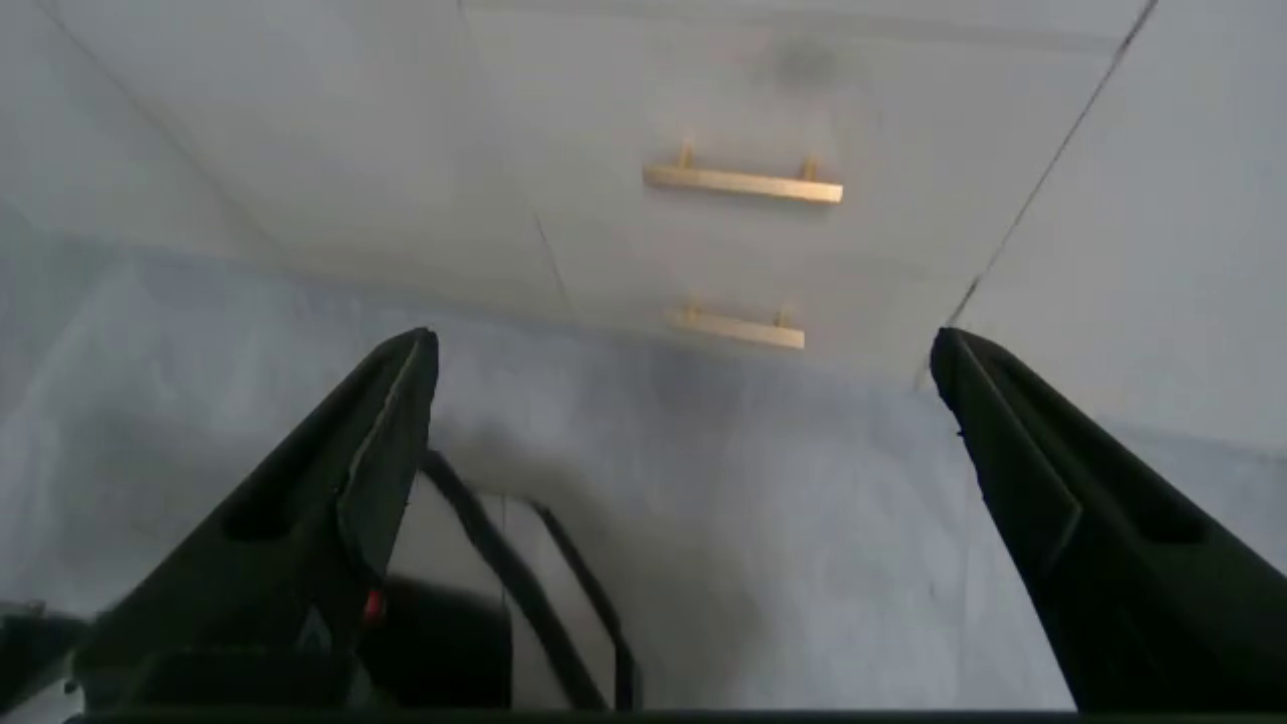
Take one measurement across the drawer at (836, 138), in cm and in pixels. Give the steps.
Actual size ~ 38.2 cm
Opposite edges: (500, 106), (1050, 159)
Size in the image = sqrt((1050 - 500)**2 + (159 - 106)**2) = 553 px
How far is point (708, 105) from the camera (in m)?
0.448
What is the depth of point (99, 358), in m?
1.002
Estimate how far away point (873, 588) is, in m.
0.729
